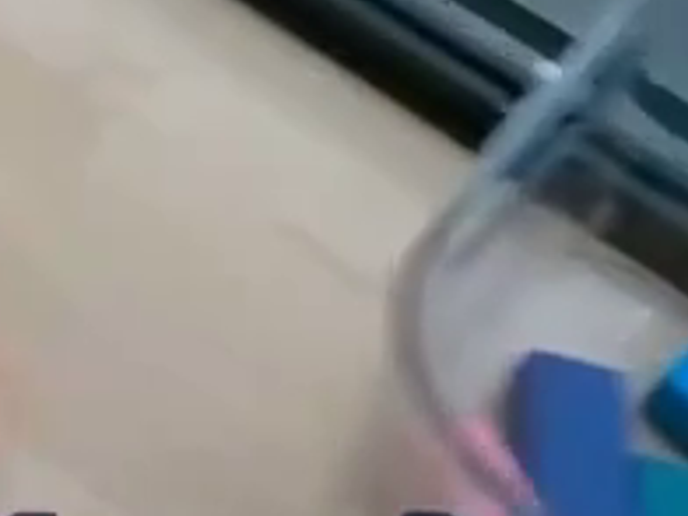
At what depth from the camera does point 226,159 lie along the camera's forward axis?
325mm

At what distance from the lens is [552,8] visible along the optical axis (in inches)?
14.80

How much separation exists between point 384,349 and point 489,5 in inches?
5.20

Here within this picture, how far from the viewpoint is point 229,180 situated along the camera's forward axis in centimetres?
32.1

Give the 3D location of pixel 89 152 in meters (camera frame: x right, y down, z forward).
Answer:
(-0.072, -0.029, 0.314)

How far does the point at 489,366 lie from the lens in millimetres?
307

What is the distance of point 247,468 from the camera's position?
27.0 centimetres

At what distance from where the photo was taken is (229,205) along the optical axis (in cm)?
31.6

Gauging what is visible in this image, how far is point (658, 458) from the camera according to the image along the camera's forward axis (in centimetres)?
28.2

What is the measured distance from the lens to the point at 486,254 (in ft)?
1.08

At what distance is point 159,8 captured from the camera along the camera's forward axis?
0.35 metres

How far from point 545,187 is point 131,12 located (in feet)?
0.44

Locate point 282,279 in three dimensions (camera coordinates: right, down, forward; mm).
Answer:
(-18, 6, 307)

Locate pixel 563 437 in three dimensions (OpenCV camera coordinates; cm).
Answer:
(4.9, 4.2, 27.9)

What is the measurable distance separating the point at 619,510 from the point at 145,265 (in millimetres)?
129

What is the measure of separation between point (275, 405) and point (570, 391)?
0.231 ft

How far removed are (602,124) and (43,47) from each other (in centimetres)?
16.2
